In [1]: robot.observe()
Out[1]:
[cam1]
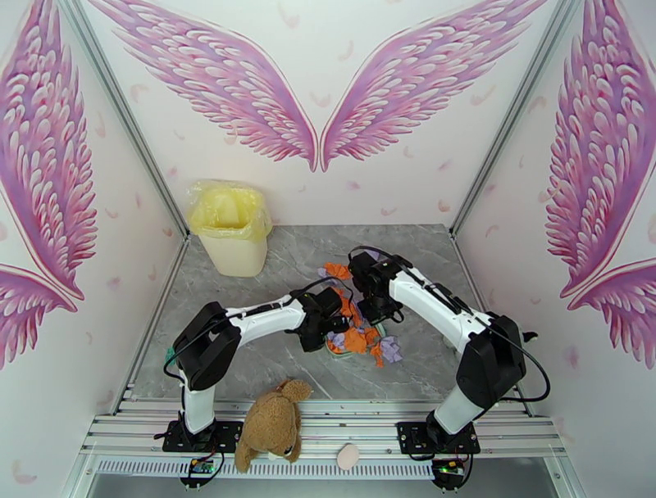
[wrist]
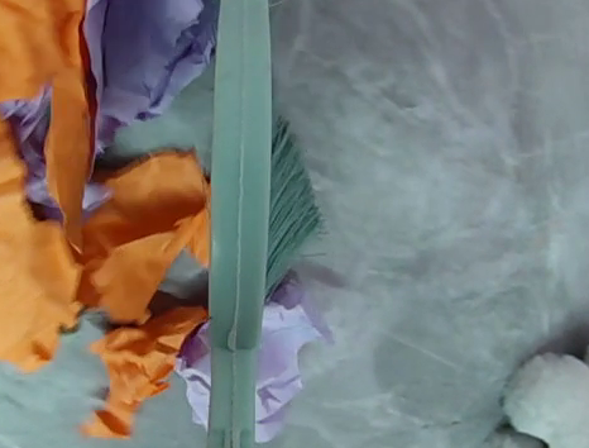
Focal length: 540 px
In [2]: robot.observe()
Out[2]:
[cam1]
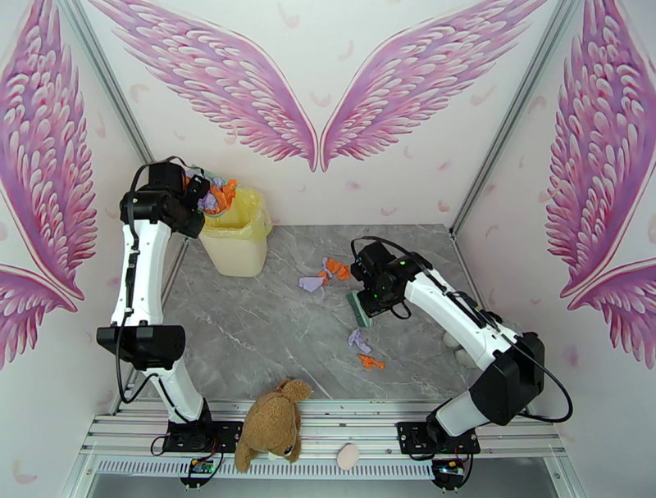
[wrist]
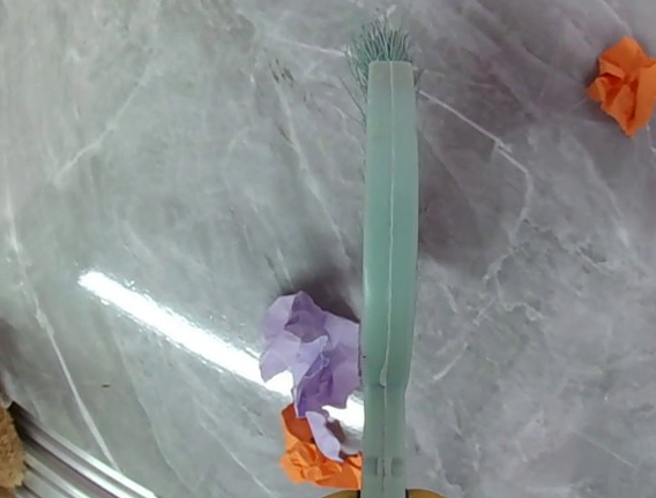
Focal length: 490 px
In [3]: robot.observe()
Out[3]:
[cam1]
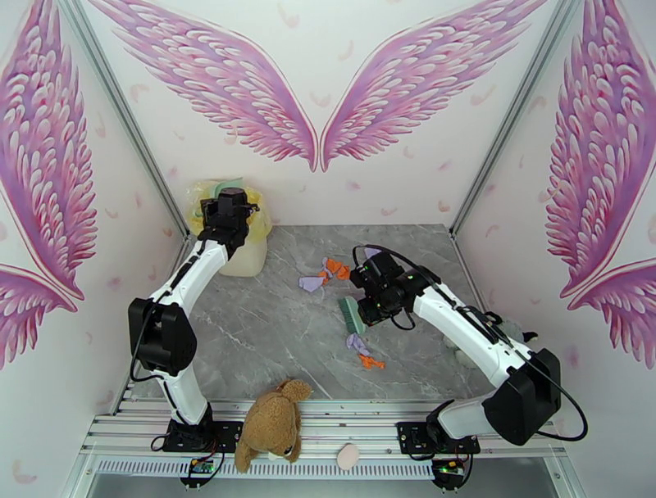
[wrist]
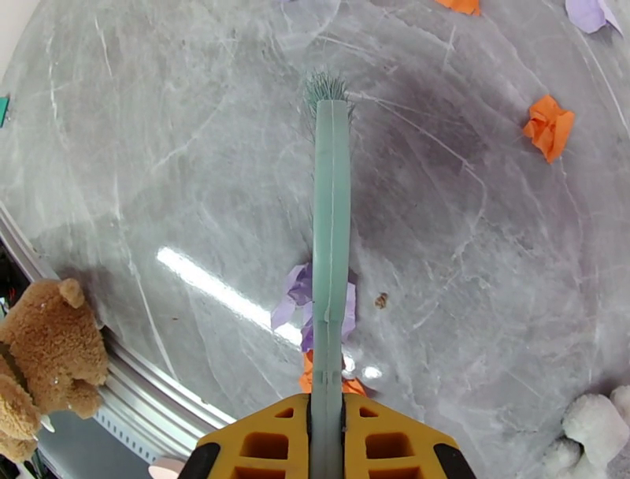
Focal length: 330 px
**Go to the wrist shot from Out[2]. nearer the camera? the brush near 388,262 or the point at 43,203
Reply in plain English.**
Comparing the brush near 388,262 with the point at 43,203, the nearer to the camera is the brush near 388,262.

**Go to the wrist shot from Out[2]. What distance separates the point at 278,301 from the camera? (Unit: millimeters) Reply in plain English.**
The range from the camera to the point at 278,301 is 250 millimetres.

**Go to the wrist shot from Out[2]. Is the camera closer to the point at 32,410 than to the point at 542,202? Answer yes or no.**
No

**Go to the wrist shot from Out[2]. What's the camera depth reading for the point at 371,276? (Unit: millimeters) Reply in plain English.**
From where the picture was taken, the point at 371,276 is about 84 millimetres away.

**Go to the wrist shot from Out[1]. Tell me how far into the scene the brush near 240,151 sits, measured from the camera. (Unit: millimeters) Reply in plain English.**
The brush near 240,151 is at a depth of 84 millimetres.

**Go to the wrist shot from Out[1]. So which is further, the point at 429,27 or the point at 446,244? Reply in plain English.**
Of the two, the point at 429,27 and the point at 446,244, the farther is the point at 446,244.

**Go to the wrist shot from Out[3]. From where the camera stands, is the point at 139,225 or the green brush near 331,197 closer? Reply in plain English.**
Weighing the point at 139,225 against the green brush near 331,197 for camera distance, the nearer is the green brush near 331,197.

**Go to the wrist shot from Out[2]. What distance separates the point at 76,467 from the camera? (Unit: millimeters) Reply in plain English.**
Looking through the camera, the point at 76,467 is about 298 millimetres away.

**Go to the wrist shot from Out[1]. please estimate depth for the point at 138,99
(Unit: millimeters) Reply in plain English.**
Along the camera's viewing axis, the point at 138,99 is 161 millimetres out.

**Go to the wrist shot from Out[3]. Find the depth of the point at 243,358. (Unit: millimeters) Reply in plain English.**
The z-distance from the camera to the point at 243,358 is 262 millimetres.

